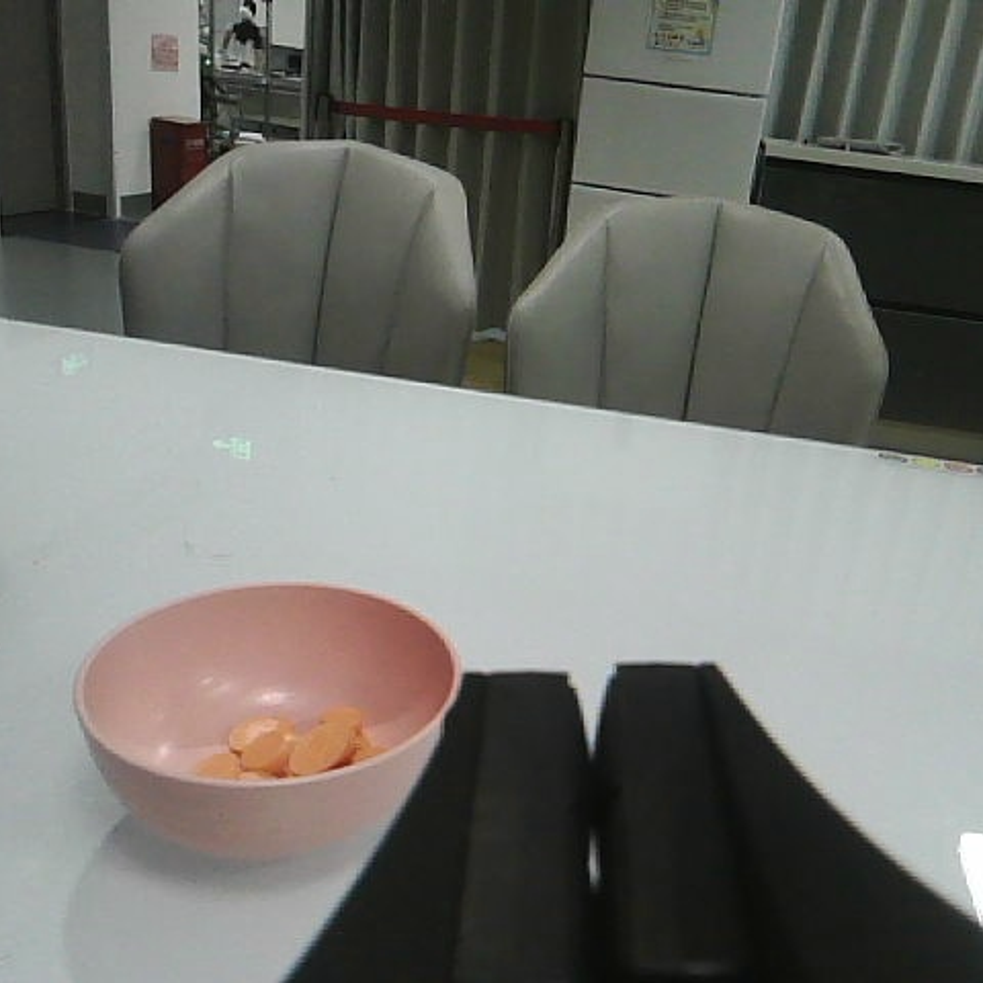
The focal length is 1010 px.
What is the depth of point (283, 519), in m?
0.627
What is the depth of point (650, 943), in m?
0.077
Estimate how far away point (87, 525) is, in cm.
58.9
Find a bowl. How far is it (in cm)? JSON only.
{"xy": [216, 660], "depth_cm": 41.3}
